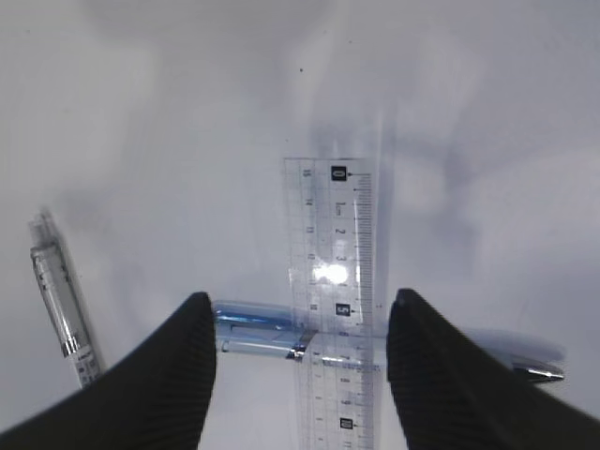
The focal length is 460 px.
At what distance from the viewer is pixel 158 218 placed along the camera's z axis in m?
0.19

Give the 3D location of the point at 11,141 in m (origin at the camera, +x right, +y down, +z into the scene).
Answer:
(-0.128, -0.029, 0.205)

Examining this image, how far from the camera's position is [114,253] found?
0.20 meters

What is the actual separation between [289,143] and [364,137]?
0.03 metres

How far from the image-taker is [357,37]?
15.5 centimetres

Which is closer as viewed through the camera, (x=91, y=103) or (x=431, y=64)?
(x=431, y=64)

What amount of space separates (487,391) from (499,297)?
9.5 cm

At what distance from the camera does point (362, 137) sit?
16.2 cm

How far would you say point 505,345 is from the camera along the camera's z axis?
0.533 ft

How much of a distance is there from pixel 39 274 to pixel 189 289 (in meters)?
0.07

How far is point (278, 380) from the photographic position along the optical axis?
19.1 centimetres

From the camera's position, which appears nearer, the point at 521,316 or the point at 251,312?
the point at 521,316

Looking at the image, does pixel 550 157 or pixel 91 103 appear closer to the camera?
pixel 550 157

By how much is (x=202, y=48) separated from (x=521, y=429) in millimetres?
156

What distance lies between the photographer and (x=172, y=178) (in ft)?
0.61

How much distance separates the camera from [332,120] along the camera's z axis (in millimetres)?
164

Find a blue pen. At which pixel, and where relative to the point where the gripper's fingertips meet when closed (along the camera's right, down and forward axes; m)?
(254, 330), offset (-0.017, 0.023, 0.060)

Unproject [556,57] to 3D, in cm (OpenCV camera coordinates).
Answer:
(7.7, -4.5, 14.0)

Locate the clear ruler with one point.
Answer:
(330, 282)
